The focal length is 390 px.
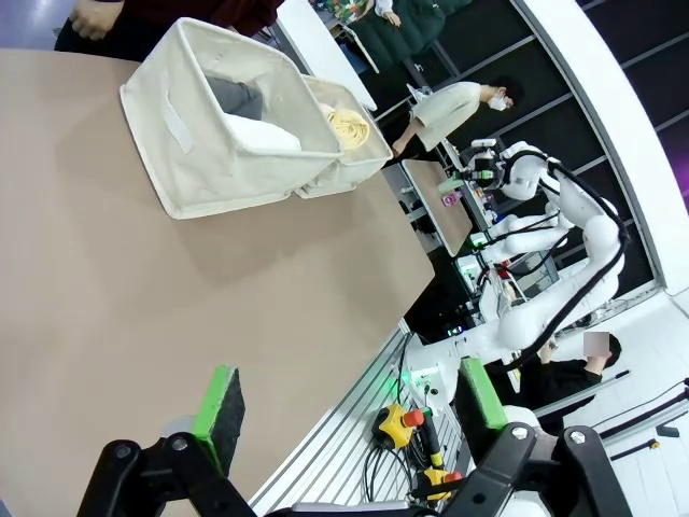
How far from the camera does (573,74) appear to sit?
3.250 meters

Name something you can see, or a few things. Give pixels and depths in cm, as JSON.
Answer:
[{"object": "white towel", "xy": [264, 134], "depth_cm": 54.6}]

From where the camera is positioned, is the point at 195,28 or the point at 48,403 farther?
the point at 195,28

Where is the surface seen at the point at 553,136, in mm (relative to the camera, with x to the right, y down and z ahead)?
(2292, -1405, 3693)

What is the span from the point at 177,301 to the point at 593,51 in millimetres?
4460

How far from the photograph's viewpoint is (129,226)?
1.232 ft

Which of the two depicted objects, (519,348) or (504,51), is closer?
(519,348)

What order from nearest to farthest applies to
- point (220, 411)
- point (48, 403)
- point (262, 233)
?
point (220, 411) → point (48, 403) → point (262, 233)

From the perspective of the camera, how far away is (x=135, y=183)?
0.404m

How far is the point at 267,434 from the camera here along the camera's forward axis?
1.349ft

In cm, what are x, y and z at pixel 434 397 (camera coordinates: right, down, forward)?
(25.6, 37.7, 104.6)

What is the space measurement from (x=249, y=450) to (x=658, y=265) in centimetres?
486.4

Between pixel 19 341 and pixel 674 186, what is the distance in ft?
16.148

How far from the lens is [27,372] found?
0.744ft

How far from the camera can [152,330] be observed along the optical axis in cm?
35.1

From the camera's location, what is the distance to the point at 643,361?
2.772 m

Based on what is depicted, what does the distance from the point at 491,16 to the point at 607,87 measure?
1.449 m

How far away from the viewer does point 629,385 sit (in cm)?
261.9
